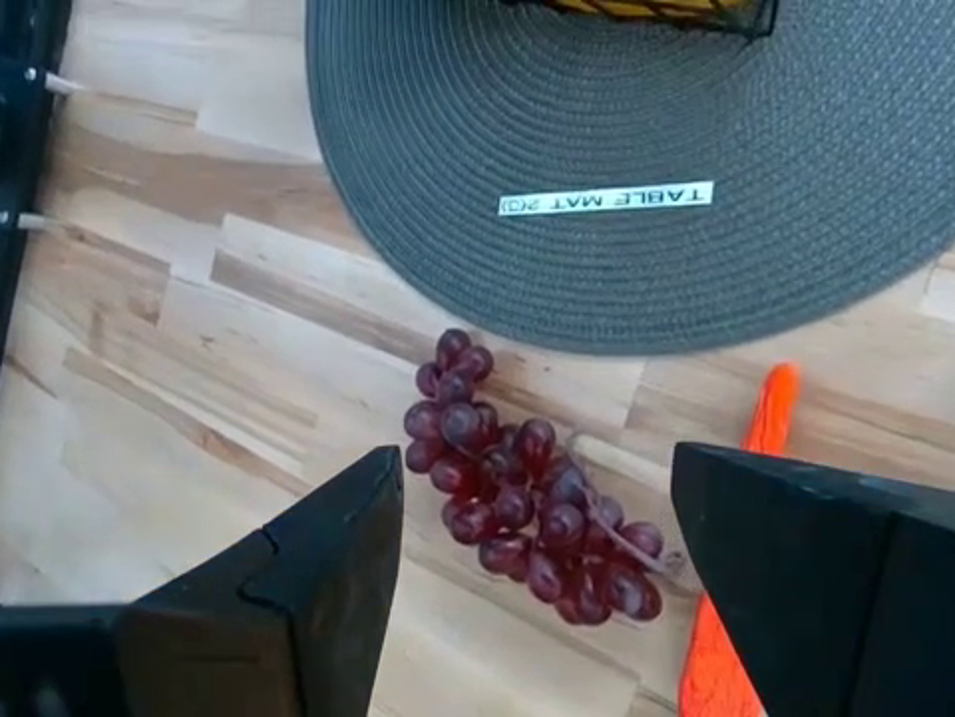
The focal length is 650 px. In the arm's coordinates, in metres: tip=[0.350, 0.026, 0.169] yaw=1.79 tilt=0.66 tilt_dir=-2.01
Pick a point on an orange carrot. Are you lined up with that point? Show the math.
Orange carrot: at (713, 668)
Going straight down, the gripper lands at: (738, 416)
Error right in the image ≈ -0.008 m
Error up in the image ≈ -0.099 m
Image right, in the arm's axes = (cos(yaw), sin(yaw)) = (cos(1.79), sin(1.79)) = (-0.217, 0.976)
Image up, in the arm's axes = (-sin(yaw), cos(yaw)) = (-0.976, -0.217)
Move = error right × image right + error up × image up = -0.008 × (-0.217, 0.976) + (-0.099) × (-0.976, -0.217) = (0.098, 0.014) m
New position = tip + move = (0.350, 0.026) + (0.098, 0.014) = (0.448, 0.040) m
Length of the move = √(0.098² + 0.014²) = 0.099 m
Lined up (within 0.02 m)? 0.099 ≥ 0.02, so no
